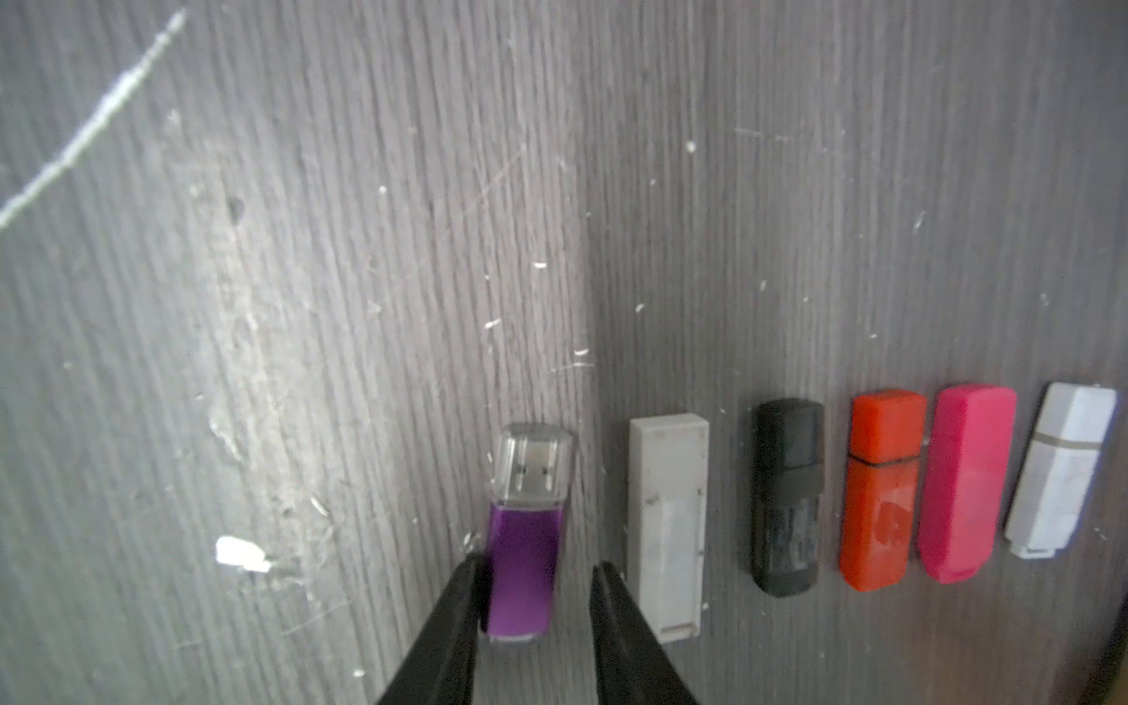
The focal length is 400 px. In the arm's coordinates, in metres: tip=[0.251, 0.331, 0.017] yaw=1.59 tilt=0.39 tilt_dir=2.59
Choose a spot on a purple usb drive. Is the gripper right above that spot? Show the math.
Purple usb drive: at (526, 544)
Going straight down, the gripper lands at: (545, 581)
Error right in the picture ≈ -0.005 m
Error up in the picture ≈ 0.011 m
Picture right, in the arm's axes = (cos(yaw), sin(yaw)) = (cos(1.59), sin(1.59)) = (-0.019, 1.000)
Picture up, in the arm's axes = (-sin(yaw), cos(yaw)) = (-1.000, -0.019)
Move = error right × picture right + error up × picture up = -0.005 × (-0.019, 1.000) + 0.011 × (-1.000, -0.019) = (-0.011, -0.005) m
Goal = tip + move = (0.251, 0.331) + (-0.011, -0.005) = (0.240, 0.326) m
Distance to move = √((-0.011)² + (-0.005)²) = 0.012 m
Lined up (within 0.02 m)? 0.012 < 0.02, so yes
